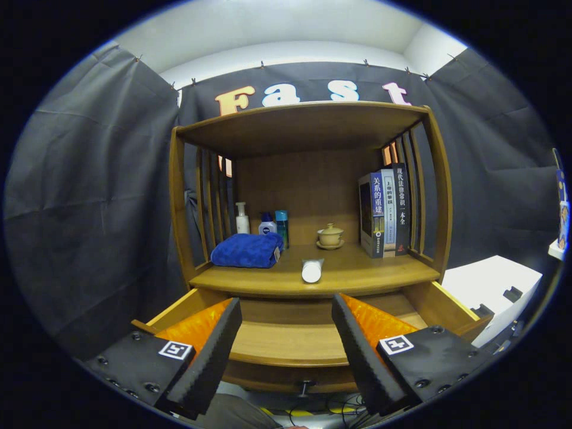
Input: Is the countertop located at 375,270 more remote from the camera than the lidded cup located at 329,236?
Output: No.
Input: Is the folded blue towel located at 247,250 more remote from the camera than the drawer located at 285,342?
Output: Yes.
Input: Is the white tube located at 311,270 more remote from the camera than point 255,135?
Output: No.
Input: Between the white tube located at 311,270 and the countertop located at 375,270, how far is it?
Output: Approx. 153 millimetres.
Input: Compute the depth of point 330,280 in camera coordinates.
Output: Approx. 364 millimetres.
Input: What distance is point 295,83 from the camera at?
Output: Approx. 865 millimetres.
